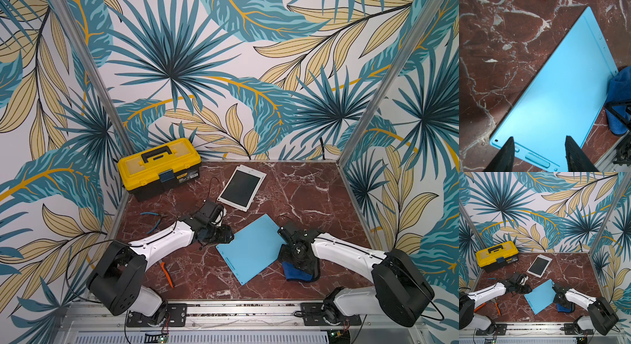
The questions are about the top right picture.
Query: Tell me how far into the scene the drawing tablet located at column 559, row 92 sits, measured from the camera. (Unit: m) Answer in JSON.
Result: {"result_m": 0.18}
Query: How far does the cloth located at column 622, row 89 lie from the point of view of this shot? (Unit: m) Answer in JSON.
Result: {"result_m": 0.25}
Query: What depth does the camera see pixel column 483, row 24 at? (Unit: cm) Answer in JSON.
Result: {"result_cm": 11}
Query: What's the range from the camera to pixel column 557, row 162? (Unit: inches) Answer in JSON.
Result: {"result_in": 8}
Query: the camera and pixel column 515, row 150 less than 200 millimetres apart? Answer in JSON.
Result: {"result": true}
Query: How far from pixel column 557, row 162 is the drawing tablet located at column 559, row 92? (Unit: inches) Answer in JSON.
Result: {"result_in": 5}
